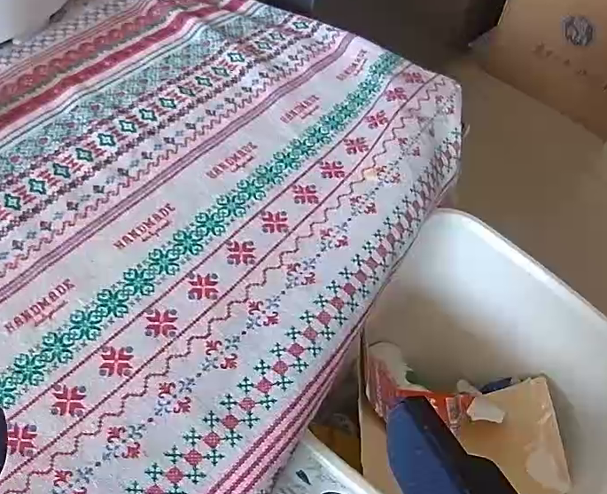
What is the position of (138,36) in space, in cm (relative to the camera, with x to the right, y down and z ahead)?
(-12.1, -16.3, 38.1)

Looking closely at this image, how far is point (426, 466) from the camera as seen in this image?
0.308 feet

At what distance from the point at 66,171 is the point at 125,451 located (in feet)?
0.545

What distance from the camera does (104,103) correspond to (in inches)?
12.79

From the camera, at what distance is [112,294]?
24.3 cm

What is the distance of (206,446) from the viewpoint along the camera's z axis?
8.14 inches

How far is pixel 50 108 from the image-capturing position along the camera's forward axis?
1.039 feet

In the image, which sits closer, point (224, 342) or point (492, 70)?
point (224, 342)

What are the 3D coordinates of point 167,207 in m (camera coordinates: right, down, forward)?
(-0.072, -0.021, 0.282)

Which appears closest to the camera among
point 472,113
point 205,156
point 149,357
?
point 149,357

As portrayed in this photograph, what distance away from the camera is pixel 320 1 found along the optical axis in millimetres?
525

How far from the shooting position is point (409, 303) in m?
0.456

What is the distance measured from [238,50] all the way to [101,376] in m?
0.259

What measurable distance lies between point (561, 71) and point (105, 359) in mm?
1100

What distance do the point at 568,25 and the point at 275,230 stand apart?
3.140ft

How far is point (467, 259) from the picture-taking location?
1.345 feet

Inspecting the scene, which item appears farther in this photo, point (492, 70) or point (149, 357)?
point (492, 70)

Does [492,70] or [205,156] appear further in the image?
[492,70]

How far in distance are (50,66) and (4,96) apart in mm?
43

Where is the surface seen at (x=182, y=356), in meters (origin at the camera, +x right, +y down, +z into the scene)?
(-0.052, 0.048, 0.230)

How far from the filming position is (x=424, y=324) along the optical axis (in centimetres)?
46.5

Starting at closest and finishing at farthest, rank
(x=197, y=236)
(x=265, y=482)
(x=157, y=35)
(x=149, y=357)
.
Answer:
(x=265, y=482) → (x=149, y=357) → (x=197, y=236) → (x=157, y=35)

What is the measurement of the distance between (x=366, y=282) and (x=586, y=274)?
0.660 metres
